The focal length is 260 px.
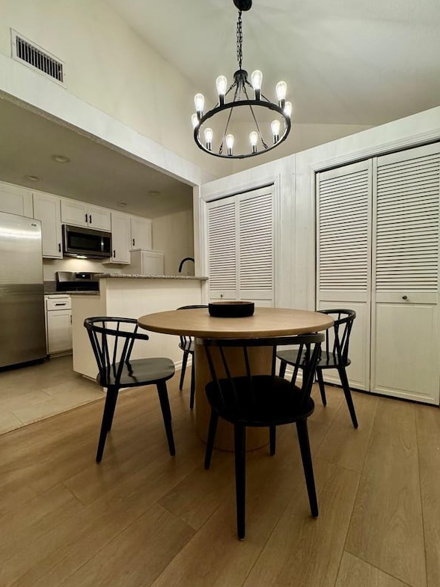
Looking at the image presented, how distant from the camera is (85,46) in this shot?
7.34 feet

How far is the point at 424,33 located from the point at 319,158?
3.45 ft

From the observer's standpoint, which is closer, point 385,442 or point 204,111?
point 385,442

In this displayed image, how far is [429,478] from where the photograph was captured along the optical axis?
1309 millimetres

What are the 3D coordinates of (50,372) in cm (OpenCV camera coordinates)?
(-198, 92, 295)

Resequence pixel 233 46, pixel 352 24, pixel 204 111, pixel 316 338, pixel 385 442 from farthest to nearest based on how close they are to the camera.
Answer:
pixel 204 111, pixel 233 46, pixel 352 24, pixel 385 442, pixel 316 338

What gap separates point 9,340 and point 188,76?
12.8 feet

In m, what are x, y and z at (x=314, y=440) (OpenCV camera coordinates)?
(0.59, 0.92, 1.63)

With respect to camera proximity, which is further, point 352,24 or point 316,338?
point 352,24

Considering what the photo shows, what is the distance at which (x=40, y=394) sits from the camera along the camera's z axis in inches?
90.9

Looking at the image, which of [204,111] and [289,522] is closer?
[289,522]

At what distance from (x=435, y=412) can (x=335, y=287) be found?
1195 mm

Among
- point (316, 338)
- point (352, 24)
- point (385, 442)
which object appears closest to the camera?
point (316, 338)

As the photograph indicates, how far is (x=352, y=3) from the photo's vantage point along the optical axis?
196cm

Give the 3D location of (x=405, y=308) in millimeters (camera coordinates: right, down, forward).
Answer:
(1517, 125, 2170)

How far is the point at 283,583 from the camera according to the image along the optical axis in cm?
84

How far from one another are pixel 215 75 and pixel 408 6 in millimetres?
1945

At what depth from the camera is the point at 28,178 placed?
341 cm

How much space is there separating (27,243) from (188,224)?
2571 mm

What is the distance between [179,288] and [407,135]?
2530mm

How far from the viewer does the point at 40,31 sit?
194 cm

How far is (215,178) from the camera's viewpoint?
3.77 m

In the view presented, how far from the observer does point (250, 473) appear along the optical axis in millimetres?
1339
